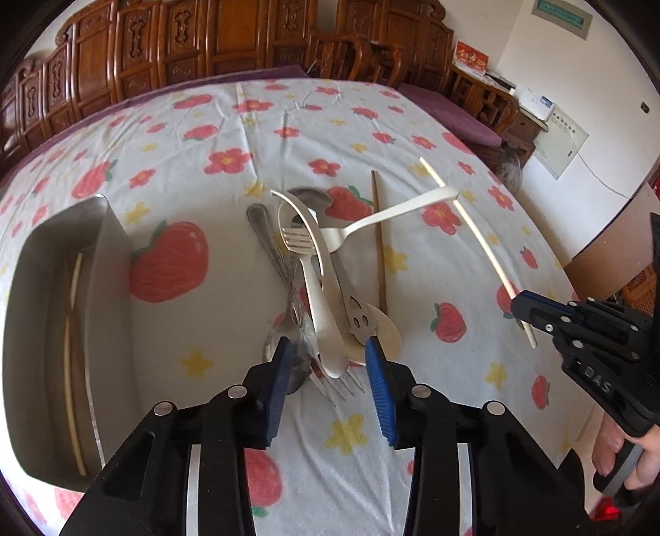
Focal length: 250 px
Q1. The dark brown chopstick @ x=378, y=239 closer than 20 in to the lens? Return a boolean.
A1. True

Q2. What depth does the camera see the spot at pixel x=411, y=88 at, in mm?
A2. About 911 mm.

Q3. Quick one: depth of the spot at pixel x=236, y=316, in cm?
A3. About 16.4 cm.

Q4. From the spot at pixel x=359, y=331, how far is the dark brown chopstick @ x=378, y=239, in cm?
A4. About 9.1 cm.

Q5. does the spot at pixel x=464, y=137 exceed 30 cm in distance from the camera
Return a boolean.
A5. True

